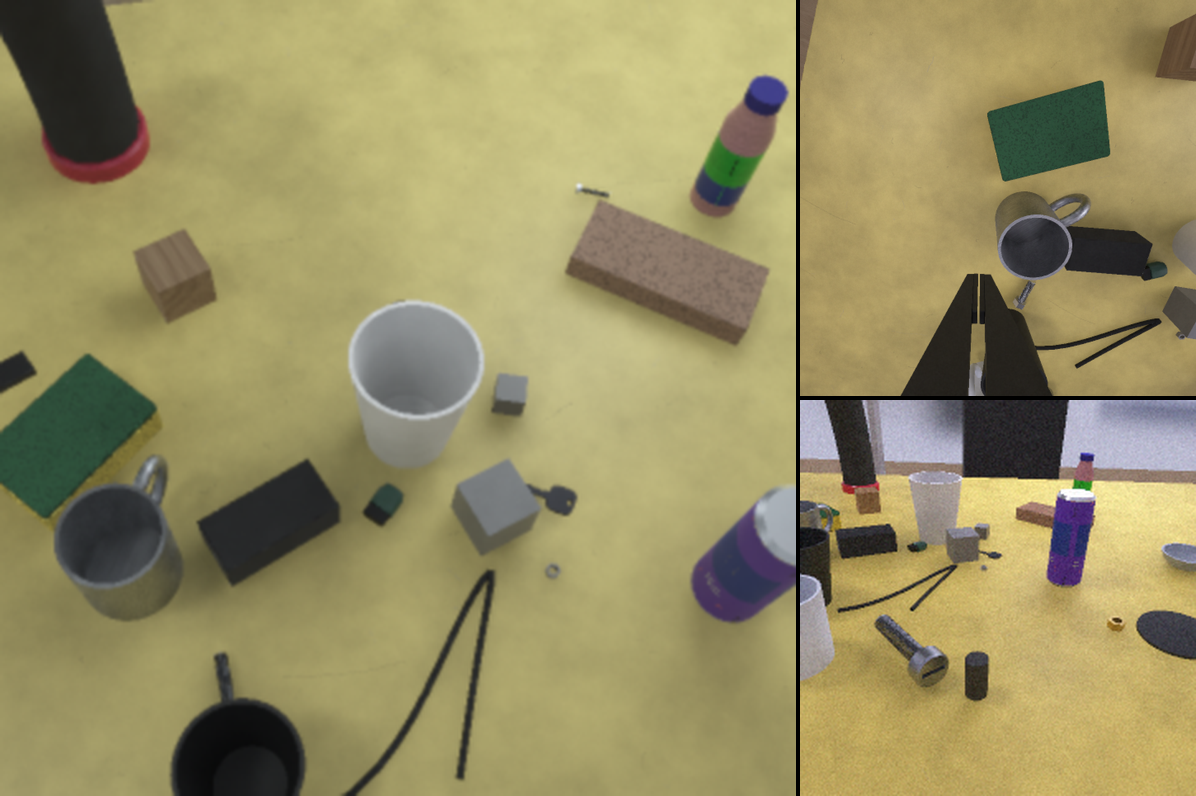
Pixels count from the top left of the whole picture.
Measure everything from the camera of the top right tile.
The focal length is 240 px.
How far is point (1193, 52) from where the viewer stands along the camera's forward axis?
0.22 meters

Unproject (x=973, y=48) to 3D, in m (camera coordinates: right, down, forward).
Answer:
(-0.026, -0.155, 0.244)

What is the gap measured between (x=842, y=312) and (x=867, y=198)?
0.626 ft

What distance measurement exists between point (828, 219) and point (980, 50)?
27.6 centimetres

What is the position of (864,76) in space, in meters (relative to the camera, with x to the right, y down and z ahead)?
(-0.145, -0.132, 0.245)

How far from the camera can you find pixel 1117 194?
0.30 metres

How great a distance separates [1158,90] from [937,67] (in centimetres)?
23.6

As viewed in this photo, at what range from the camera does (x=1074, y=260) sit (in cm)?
28.5

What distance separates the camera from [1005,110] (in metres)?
0.23

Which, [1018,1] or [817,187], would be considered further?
[817,187]

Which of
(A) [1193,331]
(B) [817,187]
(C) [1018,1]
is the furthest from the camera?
(A) [1193,331]

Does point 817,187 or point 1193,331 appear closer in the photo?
point 817,187

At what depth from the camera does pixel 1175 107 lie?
0.27 m

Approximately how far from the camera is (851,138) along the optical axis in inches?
10.37

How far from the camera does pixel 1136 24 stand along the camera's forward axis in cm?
24.7

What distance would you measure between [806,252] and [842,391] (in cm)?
27.0

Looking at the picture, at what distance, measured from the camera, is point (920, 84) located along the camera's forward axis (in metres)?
0.25
